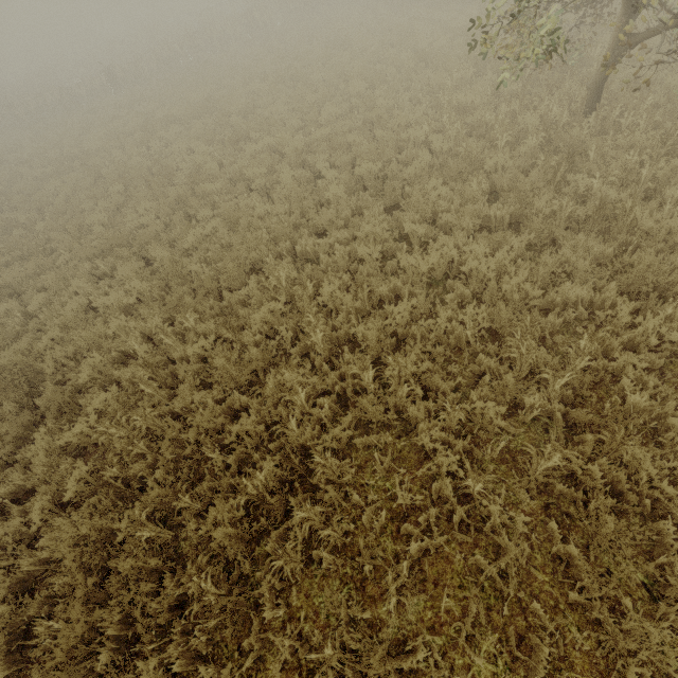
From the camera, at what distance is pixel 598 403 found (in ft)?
13.8

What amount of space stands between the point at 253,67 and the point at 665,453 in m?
23.4

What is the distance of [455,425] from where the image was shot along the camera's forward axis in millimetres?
4242

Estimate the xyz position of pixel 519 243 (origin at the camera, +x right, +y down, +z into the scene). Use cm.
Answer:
(300, -159, 562)

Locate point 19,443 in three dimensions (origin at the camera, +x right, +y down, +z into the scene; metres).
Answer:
(-5.47, 1.79, 5.80)

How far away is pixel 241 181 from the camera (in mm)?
10281

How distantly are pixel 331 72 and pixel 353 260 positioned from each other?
11.3 m

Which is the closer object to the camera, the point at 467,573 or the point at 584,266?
the point at 467,573

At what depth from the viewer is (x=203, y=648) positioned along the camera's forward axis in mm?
3455

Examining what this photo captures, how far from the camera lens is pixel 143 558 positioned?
159 inches

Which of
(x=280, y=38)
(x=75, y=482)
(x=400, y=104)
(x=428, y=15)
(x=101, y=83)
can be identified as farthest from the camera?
(x=101, y=83)

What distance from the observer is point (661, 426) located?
3.80m

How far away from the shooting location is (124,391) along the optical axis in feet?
19.3

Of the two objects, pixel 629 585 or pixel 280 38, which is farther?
pixel 280 38

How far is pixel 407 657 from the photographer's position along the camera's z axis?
313 cm

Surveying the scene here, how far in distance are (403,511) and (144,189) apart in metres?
12.0

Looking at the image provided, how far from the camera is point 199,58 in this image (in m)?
23.7

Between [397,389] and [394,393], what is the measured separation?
12cm

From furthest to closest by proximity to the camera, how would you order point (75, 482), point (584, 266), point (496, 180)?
point (496, 180) → point (584, 266) → point (75, 482)

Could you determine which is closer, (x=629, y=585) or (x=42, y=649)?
(x=629, y=585)

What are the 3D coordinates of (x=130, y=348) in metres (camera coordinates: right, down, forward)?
(-4.14, 0.18, 6.74)

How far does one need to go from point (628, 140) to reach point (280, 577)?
360 inches
